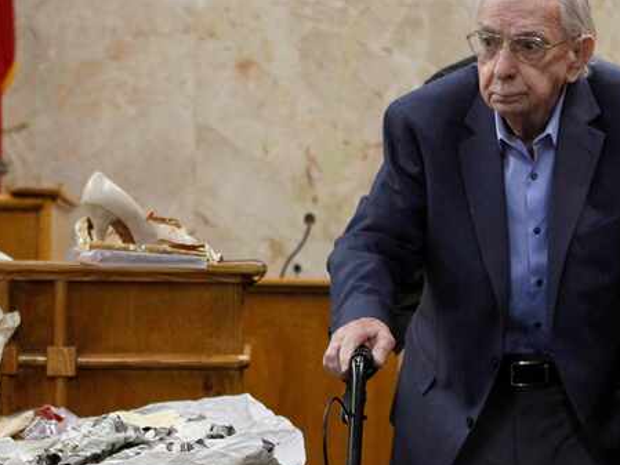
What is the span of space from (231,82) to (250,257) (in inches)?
27.8

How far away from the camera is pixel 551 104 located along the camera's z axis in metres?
2.41

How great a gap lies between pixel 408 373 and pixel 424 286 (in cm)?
19

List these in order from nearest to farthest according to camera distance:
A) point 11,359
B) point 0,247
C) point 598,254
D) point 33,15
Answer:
point 598,254
point 11,359
point 0,247
point 33,15

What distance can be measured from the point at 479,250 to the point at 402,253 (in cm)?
15

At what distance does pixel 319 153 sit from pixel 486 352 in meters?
4.22

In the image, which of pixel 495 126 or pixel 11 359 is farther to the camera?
pixel 11 359

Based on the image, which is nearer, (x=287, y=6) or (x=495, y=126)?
(x=495, y=126)

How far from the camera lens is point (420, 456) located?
239 cm

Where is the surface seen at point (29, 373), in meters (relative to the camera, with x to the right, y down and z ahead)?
(-0.57, 0.29, 3.32)

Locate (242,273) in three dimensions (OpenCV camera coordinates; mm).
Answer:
(-137, 84, 3317)

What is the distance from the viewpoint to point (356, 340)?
7.31 ft

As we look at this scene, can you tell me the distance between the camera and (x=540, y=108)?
238 cm

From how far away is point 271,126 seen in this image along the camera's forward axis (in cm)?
653

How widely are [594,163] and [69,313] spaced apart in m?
1.34

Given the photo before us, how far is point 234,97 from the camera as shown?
654 cm

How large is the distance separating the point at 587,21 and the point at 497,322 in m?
0.44

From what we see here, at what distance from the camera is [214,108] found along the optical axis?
6541 mm

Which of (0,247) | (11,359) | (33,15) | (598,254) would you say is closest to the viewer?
(598,254)

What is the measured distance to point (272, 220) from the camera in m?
6.50

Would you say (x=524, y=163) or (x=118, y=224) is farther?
(x=118, y=224)

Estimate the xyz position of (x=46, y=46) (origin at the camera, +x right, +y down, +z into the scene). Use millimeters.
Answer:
(-1051, -743, 6523)

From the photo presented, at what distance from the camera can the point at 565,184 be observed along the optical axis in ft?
7.81
